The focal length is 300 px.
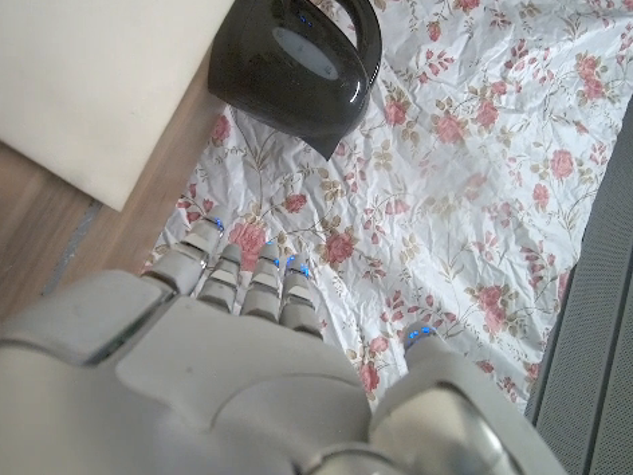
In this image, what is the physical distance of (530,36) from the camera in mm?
727

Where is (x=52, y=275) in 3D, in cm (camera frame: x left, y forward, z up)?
(22.2, 22.9, -3.0)

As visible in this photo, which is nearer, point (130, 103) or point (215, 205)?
point (130, 103)

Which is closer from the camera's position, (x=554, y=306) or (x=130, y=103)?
(x=130, y=103)

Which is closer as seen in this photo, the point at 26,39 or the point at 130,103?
the point at 26,39

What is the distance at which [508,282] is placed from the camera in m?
0.699

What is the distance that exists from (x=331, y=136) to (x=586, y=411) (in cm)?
143.9

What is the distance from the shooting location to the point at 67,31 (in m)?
0.132

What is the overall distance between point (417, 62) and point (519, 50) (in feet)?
0.816

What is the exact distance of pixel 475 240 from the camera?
0.684 meters

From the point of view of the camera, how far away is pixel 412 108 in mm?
649

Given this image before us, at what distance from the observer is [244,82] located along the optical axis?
393 mm

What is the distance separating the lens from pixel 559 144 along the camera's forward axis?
0.762 m

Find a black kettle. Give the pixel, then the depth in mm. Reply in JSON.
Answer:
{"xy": [298, 58], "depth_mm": 373}

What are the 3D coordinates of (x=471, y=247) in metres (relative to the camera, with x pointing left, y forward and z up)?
(-0.328, 0.682, -0.021)

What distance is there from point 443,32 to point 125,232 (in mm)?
711

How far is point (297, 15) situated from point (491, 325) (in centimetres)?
67.1

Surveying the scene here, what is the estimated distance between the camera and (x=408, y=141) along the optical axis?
0.651 meters
